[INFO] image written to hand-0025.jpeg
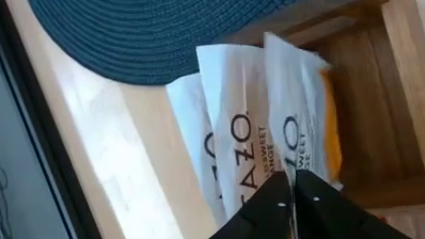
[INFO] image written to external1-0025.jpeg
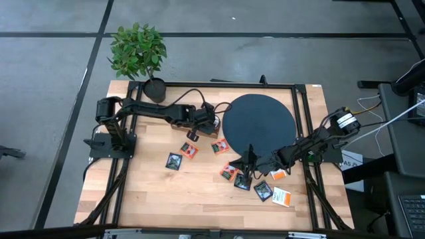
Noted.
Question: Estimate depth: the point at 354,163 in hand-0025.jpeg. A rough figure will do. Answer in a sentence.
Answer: In camera coordinates, the point at 354,163 in hand-0025.jpeg has a depth of 7 inches.

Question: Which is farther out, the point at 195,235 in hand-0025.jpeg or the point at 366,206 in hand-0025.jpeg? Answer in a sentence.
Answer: Out of the point at 195,235 in hand-0025.jpeg and the point at 366,206 in hand-0025.jpeg, the one further from the camera is the point at 195,235 in hand-0025.jpeg.

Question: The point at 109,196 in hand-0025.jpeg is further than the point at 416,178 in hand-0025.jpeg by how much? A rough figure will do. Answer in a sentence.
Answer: The camera's distance to the point at 109,196 in hand-0025.jpeg is greater than its distance to the point at 416,178 in hand-0025.jpeg by 6 inches.

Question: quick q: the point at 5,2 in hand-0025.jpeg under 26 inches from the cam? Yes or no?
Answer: yes

